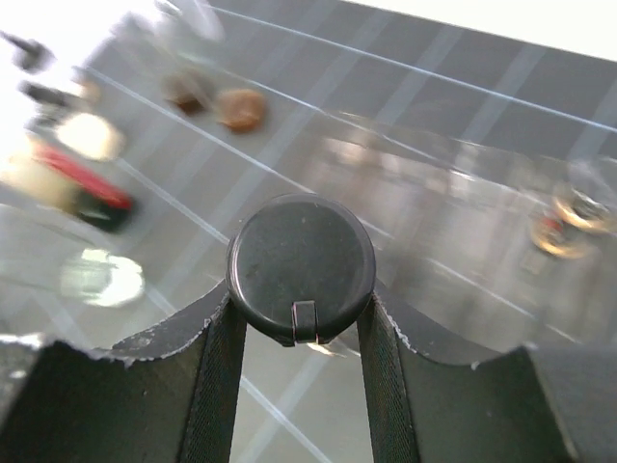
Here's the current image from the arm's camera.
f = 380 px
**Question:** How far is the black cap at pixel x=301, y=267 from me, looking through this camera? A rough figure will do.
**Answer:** 10 cm

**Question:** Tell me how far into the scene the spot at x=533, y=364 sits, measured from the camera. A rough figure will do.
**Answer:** 4 cm

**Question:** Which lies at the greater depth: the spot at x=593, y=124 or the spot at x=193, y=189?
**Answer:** the spot at x=193, y=189

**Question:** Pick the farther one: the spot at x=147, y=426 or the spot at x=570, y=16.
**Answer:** the spot at x=570, y=16

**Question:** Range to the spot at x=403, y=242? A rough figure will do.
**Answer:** 40 cm

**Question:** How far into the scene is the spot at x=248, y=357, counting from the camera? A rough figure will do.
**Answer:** 41 cm

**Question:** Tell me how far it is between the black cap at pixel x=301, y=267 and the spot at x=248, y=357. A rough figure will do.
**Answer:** 34 cm

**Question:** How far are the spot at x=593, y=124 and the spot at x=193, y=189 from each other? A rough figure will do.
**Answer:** 48 cm

